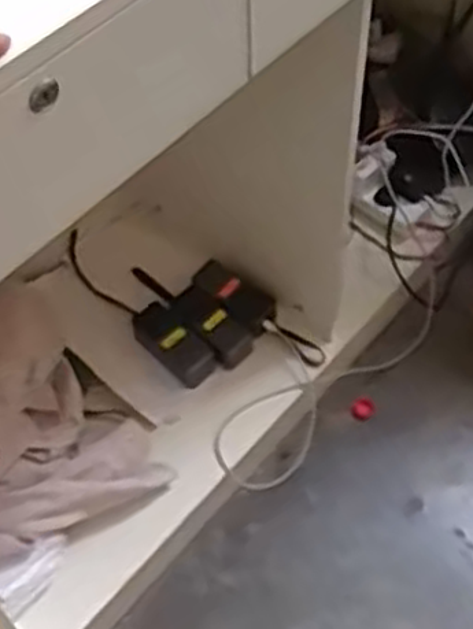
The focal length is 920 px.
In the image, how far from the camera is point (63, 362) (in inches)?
48.45

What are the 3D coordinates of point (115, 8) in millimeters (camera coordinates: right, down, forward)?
(-78, -196, 573)

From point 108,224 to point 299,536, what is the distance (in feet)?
1.858

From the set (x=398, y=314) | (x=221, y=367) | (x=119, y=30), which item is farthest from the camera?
(x=398, y=314)

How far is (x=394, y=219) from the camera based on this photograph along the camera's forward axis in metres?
1.457

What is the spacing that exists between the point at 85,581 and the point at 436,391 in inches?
23.42

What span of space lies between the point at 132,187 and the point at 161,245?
0.108 metres

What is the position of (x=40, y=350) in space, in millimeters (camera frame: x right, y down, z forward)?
(-240, 42, 1139)

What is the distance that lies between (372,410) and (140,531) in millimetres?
409

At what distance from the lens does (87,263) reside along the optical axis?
1.500 meters

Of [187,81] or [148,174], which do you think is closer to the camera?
[187,81]

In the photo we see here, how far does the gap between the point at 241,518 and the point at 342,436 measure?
0.648 ft

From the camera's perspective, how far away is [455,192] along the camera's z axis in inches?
62.41

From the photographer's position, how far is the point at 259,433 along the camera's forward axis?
1345mm

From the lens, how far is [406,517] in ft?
4.457

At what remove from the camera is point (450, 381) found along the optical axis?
58.09 inches

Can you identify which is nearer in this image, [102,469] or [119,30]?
[119,30]

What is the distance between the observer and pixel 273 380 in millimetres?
1373

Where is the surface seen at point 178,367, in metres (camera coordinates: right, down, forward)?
(-0.085, 0.076, 1.386)

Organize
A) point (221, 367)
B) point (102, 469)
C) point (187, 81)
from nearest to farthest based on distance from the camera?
point (187, 81), point (102, 469), point (221, 367)

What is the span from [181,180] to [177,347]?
0.304m

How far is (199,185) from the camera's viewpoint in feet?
5.046

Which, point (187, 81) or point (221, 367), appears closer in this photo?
point (187, 81)
